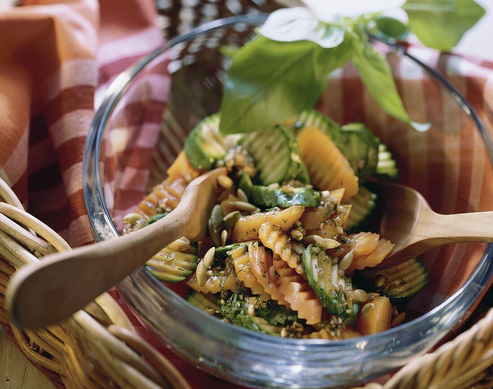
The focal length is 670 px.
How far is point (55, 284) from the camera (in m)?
0.33
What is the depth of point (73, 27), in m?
0.52
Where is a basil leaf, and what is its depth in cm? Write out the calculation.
Location: (272, 83)
Endpoints: (221, 115), (347, 49)
Size in pixels = sqrt((347 - 221)^2 + (115 - 49)^2) = 142 px
Physical size: about 10.7 cm
Depth = focal length * physical size / size in pixels = 670 * 10.7 / 142 = 50.5 cm
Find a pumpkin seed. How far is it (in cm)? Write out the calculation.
Location: (321, 242)
Endpoints: (303, 238), (340, 245)
Size in pixels = sqrt((340 - 303)^2 + (245 - 238)^2) = 38 px
Physical size: about 2.4 cm
Depth = focal length * physical size / size in pixels = 670 * 2.4 / 38 = 42.3 cm
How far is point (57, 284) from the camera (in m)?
0.33
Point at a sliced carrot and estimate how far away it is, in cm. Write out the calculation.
Location: (326, 163)
Endpoints: (301, 131), (352, 196)
Size in pixels = sqrt((352 - 301)^2 + (196 - 131)^2) = 83 px
Physical size: about 6.0 cm
Depth = focal length * physical size / size in pixels = 670 * 6.0 / 83 = 48.4 cm
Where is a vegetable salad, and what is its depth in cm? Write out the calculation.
Location: (286, 230)
Endpoints: (166, 178), (422, 286)
Size in pixels = sqrt((422 - 166)^2 + (286 - 178)^2) = 278 px
Physical size: about 18.3 cm
Depth = focal length * physical size / size in pixels = 670 * 18.3 / 278 = 44.1 cm
